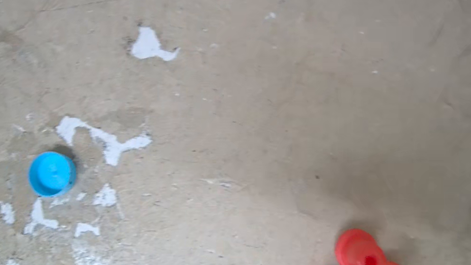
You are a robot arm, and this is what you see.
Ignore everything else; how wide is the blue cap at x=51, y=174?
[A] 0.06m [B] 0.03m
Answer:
[B] 0.03m
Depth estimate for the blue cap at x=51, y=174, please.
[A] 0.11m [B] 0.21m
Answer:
[B] 0.21m
